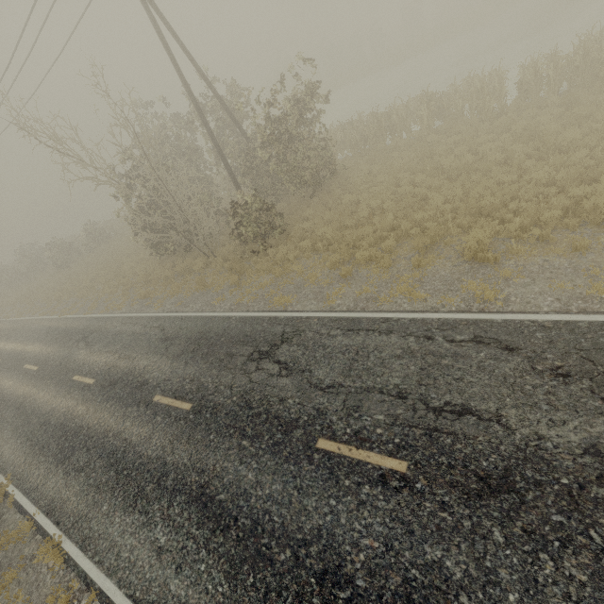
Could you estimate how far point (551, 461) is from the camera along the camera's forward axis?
4449 millimetres

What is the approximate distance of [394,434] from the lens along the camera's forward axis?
18.5ft

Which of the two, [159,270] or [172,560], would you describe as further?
[159,270]

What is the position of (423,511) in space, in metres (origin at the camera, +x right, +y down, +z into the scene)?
(1.86, 3.23, 4.64)

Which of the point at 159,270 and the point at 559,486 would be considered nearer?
the point at 559,486

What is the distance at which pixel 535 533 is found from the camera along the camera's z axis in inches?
157

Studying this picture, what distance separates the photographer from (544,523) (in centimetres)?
402

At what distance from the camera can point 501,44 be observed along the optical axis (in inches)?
963

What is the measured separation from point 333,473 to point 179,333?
326 inches

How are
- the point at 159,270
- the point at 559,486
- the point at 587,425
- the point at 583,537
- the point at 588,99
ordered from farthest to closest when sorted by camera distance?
the point at 159,270, the point at 588,99, the point at 587,425, the point at 559,486, the point at 583,537

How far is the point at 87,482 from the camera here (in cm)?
805

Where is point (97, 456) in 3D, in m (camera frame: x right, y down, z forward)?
(-5.80, 4.38, 8.58)

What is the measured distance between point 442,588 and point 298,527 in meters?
2.26

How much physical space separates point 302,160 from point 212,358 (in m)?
10.8

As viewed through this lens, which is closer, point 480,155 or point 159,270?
point 480,155

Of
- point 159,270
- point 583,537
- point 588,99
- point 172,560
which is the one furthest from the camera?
point 159,270

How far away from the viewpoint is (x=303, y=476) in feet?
19.0

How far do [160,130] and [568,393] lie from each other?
23215 mm

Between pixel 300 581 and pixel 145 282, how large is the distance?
54.0 feet

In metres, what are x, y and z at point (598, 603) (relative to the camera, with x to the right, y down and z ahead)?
(3.35, 3.40, 3.41)

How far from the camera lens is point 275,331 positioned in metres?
9.37
